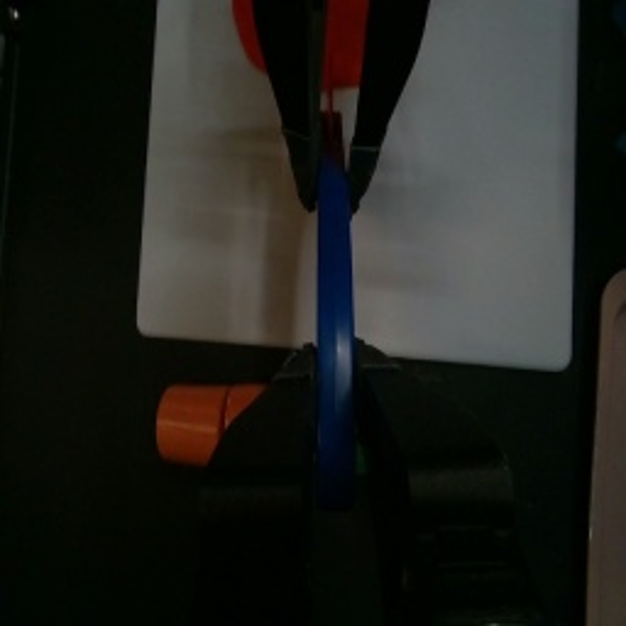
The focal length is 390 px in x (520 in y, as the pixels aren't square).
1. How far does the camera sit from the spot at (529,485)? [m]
0.229
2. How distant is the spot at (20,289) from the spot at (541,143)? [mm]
340
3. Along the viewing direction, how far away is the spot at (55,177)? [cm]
25.3
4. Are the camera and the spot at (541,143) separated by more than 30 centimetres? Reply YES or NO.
NO.
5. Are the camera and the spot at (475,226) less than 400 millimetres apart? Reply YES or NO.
YES.
